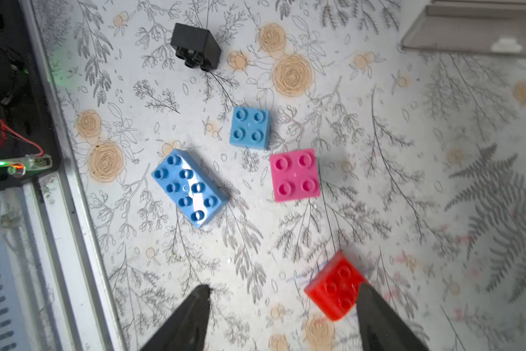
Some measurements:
The estimated width of the pink studded plastic brick located at (294, 171) is 3.1 cm.
The object referred to as the blue brick located at (178, 174) is roughly 6.3 cm long.
The blue brick located at (178, 174) is at a depth of 19.9 cm.
From the lens, the pink studded plastic brick located at (294, 171) is about 15.7 cm away.
